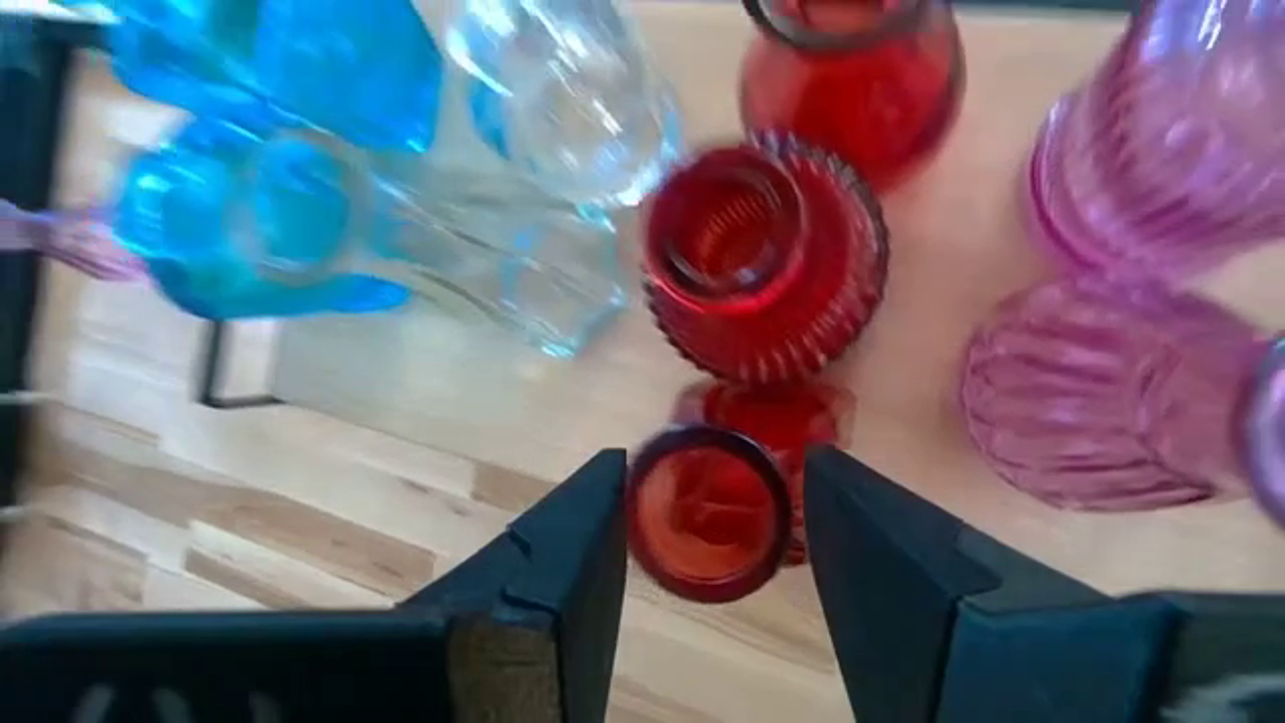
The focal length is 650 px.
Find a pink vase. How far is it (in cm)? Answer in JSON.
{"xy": [1109, 362], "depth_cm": 13.8}
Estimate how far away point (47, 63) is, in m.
0.555
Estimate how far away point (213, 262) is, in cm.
21.2
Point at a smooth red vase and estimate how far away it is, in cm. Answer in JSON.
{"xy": [715, 470], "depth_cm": 13.1}
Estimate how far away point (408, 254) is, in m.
0.178
